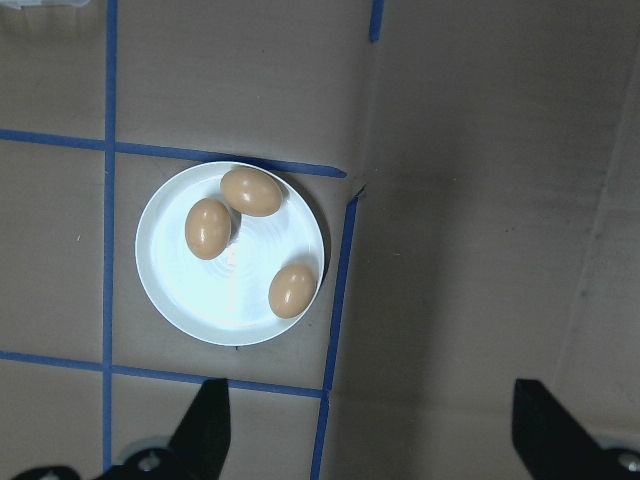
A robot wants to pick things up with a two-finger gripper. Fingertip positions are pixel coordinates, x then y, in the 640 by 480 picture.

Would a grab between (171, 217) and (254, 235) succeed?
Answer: Yes

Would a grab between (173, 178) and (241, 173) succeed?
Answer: No

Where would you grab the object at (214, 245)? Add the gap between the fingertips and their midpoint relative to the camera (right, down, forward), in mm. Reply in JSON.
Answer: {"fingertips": [[181, 224], [245, 227]], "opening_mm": 62, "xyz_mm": [-106, -14, 442]}

